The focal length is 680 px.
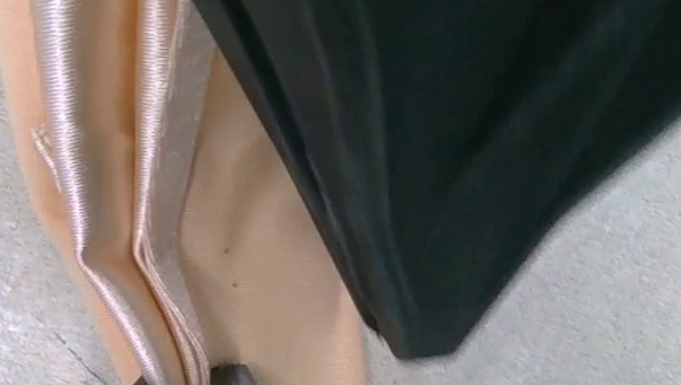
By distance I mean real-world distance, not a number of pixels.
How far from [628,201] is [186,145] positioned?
0.329ft

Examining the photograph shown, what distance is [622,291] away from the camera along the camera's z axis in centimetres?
16.3

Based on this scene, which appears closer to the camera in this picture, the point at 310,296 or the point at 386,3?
the point at 386,3

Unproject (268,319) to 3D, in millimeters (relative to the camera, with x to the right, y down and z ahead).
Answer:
(-16, 28, 145)

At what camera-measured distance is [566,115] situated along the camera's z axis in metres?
0.083

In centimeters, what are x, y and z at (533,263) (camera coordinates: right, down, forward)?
(4.3, 1.7, 16.1)

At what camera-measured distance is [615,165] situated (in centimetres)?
9.1

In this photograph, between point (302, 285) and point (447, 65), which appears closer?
point (447, 65)

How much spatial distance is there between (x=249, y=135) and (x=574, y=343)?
8.9cm

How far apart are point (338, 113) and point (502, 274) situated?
4.5cm

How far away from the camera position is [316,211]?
0.086 metres

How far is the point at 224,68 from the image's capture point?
130 millimetres

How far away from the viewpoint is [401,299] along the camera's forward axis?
0.297 ft

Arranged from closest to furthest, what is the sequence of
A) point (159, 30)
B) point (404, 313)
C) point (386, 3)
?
1. point (386, 3)
2. point (404, 313)
3. point (159, 30)

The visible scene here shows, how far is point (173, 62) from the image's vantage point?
0.118 meters

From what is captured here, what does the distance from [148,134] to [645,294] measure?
117mm

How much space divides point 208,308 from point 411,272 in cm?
6.7

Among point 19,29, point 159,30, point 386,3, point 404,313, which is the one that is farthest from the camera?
point 19,29

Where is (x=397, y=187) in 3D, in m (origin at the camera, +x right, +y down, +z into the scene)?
(0.006, 0.000, 0.076)

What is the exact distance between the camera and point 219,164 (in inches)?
5.45

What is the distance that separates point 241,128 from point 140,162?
24mm

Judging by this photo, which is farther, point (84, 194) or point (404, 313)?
point (84, 194)

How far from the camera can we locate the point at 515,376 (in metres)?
0.160
